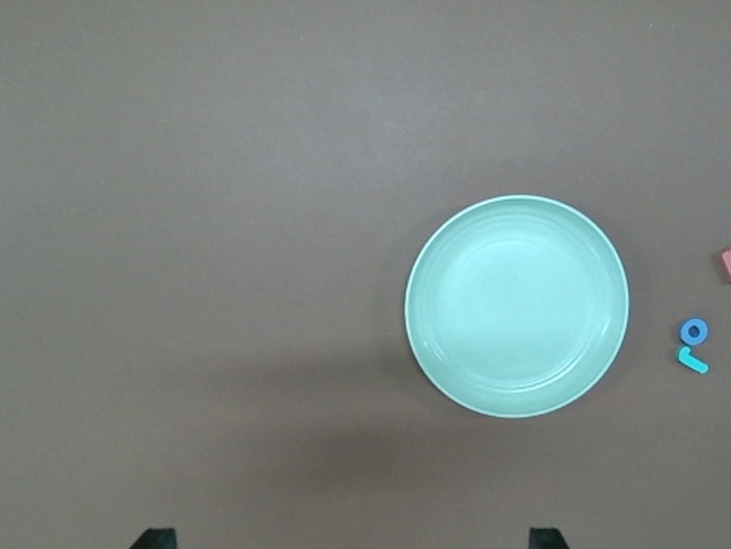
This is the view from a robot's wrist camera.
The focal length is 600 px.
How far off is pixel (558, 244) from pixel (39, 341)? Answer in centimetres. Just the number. 48
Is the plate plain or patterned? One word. Plain
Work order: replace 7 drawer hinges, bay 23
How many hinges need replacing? 7 hinges
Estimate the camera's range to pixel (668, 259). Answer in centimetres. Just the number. 53
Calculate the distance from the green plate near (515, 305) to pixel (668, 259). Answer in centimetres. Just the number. 15
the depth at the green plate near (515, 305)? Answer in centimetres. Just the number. 54
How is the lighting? Somewhat dim, with soft shadows
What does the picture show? A mint-green plate sits on a plain grey-brown surface, with a blue ring-shaped piece, a turquoise L-shaped piece and part of a pink object to its right.
